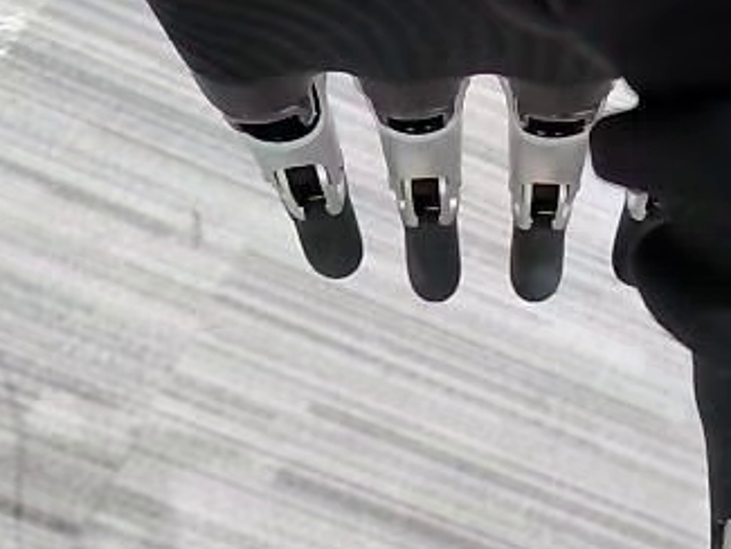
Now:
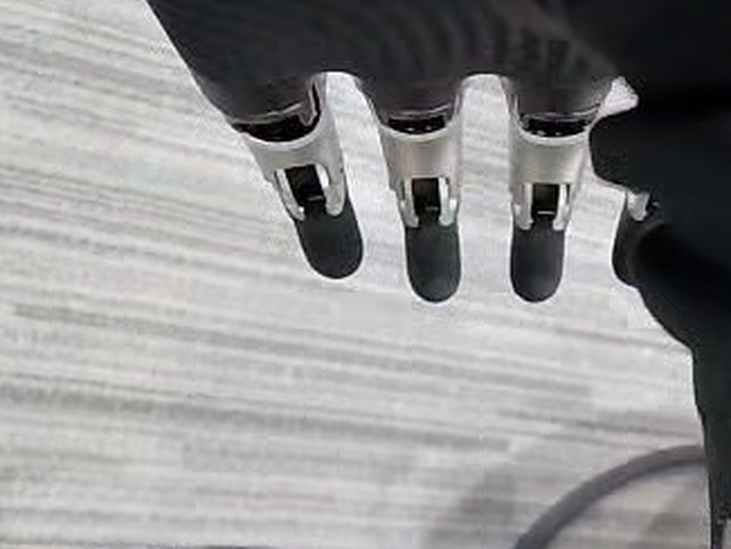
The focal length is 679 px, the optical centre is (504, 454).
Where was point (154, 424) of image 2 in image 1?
[391, 533]
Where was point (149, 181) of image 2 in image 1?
[446, 317]
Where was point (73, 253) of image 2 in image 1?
[368, 367]
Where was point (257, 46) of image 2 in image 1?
on the gripper
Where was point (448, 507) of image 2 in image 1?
out of view
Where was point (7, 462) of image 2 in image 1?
[264, 539]
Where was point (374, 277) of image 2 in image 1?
[621, 437]
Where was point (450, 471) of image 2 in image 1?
out of view
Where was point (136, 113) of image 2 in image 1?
hidden
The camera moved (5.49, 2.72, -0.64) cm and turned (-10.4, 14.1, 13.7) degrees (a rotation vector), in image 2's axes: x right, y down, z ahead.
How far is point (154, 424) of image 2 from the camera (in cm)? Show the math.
Match in image 1: (391, 533)
Lens distortion: small
Corrected for the turn = (391, 533) rotated by (10.4, -14.1, -13.7) degrees = (220, 458)
Disparity in x = 220 − 154 = 66 px
Pixels from centre = 220 − 504 = -284 px
Depth = (focal length × move right − pixels from centre × move ahead) ÷ disparity = (679 × 5.49 − (-284) × (-0.64)) ÷ 66 = (3727.71 − 181.76) ÷ 66 = 3545.95 ÷ 66 = 53.7 cm
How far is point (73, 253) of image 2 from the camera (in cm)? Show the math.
Match in image 1: (368, 367)
Lens distortion: small
Corrected for the turn = (368, 367) rotated by (10.4, -14.1, -13.7) degrees = (137, 286)
Disparity in x = 137 − 73 = 64 px
Pixels from centre = 137 − 504 = -367 px
Depth = (focal length × move right − pixels from centre × move ahead) ÷ disparity = (679 × 5.49 − (-367) × (-0.64)) ÷ 64 = (3727.71 − 234.88) ÷ 64 = 3492.83 ÷ 64 = 54.6 cm
